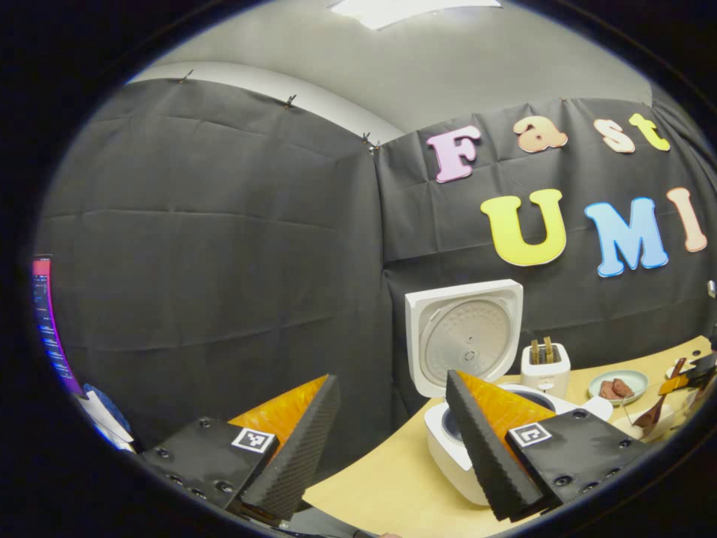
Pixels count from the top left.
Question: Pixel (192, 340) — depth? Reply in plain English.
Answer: From where the picture was taken, pixel (192, 340) is about 20.4 inches away.

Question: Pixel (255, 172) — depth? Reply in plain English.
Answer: From where the picture was taken, pixel (255, 172) is about 29.4 inches away.

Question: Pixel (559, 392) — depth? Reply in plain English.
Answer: From where the picture was taken, pixel (559, 392) is about 13.6 inches away.

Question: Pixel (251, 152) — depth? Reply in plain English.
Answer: From where the picture was taken, pixel (251, 152) is about 28.9 inches away.

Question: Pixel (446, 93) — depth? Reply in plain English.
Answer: From where the picture was taken, pixel (446, 93) is about 71.4 inches away.

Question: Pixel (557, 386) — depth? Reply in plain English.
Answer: From where the picture was taken, pixel (557, 386) is about 13.8 inches away.

